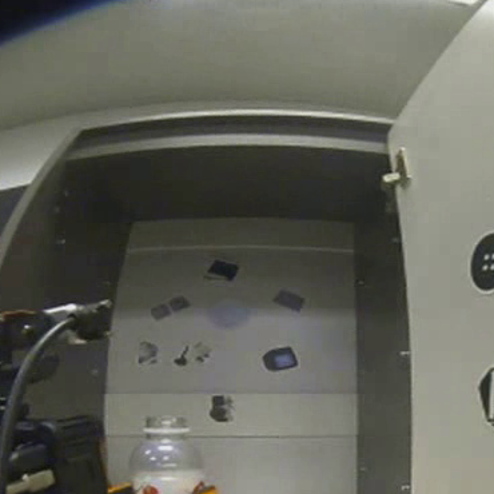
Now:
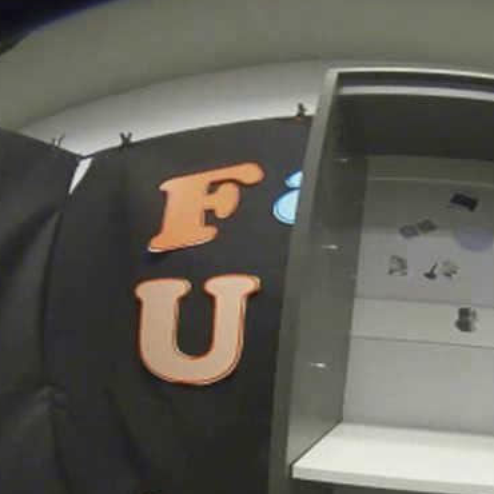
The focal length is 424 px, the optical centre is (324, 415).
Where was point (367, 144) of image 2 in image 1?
[125, 211]
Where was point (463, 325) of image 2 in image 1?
[218, 414]
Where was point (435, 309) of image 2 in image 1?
[188, 399]
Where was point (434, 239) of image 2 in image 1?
[186, 318]
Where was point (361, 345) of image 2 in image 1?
[114, 440]
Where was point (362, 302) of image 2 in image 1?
[112, 397]
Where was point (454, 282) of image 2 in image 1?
[207, 366]
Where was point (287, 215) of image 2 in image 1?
hidden
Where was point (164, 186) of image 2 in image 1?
out of view
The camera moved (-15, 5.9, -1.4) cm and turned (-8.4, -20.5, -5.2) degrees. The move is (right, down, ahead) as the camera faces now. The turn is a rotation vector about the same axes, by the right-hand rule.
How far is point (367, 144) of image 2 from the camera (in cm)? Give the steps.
Same point in image 1: (125, 211)
Lens distortion: too large to triangulate
Depth by eye ≈ 57.8 cm
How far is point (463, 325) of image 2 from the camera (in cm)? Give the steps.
Same point in image 1: (218, 414)
Lens distortion: too large to triangulate
Depth by eye ≈ 63.6 cm
